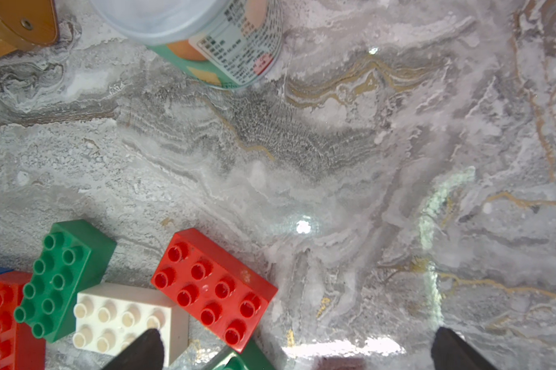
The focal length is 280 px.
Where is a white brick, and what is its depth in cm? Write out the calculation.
Location: (116, 311)
Opposite edges: (74, 310), (188, 333)
Span in pixels = sqrt((188 - 74)^2 + (333 - 310)^2) = 116 px
Actual span ≈ 6.7 cm
Distance from the camera = focal length * actual span / span in pixels = 280 * 6.7 / 116 = 16.2 cm
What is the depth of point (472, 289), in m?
0.143
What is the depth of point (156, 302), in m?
0.159
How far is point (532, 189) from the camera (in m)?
0.138
